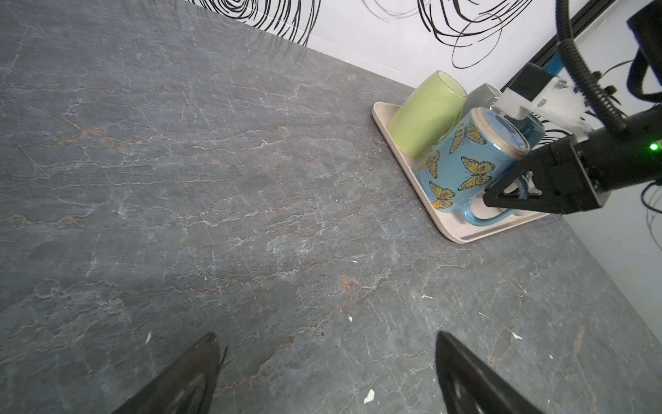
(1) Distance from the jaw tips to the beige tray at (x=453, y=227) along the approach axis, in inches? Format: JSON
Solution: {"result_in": 9.0}
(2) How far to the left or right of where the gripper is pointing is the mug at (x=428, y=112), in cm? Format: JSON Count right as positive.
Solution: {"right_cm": 14.8}
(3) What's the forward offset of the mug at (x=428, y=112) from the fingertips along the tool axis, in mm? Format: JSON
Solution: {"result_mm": 303}
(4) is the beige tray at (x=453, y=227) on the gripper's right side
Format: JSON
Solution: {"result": true}
